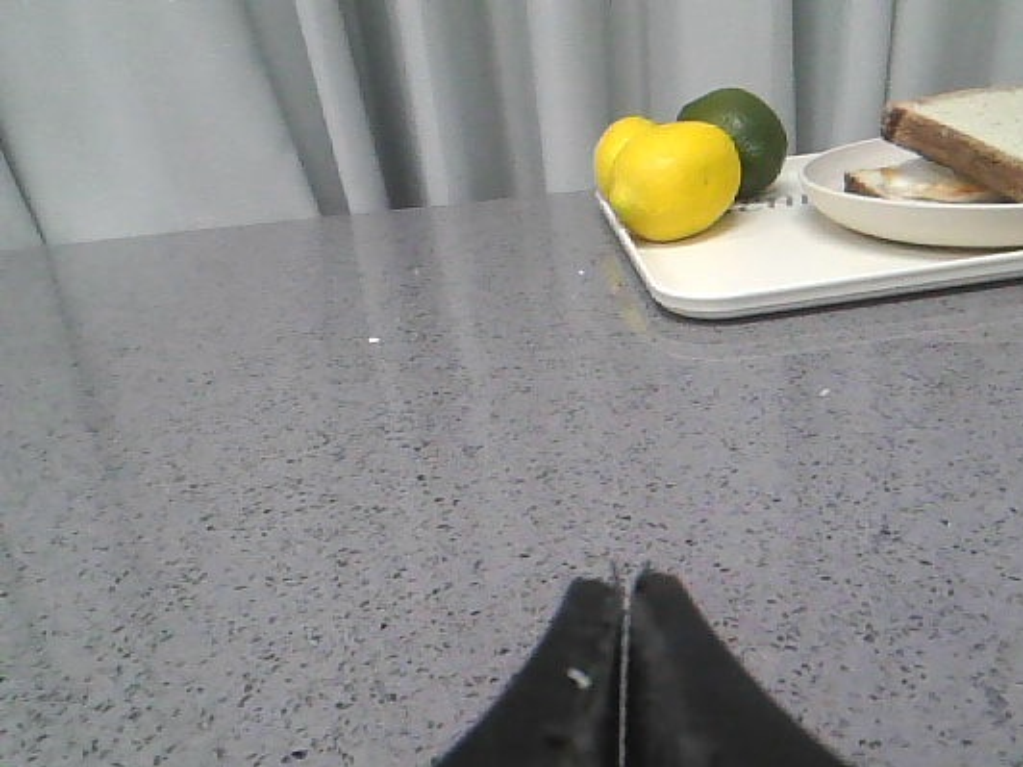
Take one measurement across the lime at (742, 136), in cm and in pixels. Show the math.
Real span ≈ 6.9 cm
Opposite edges: (709, 93), (775, 178)
Span in pixels = √((775 - 709)² + (178 - 93)²) = 108 px
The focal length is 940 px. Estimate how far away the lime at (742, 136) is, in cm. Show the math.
Distance = focal length × real span / span in pixels = 940 × 6.9 / 108 = 60.1 cm
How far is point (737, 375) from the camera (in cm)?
36.6
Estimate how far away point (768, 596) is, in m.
0.240
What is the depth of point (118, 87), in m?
0.628
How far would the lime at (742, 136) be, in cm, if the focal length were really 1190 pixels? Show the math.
Distance = focal length × real span / span in pixels = 1190 × 6.9 / 108 = 76.0 cm
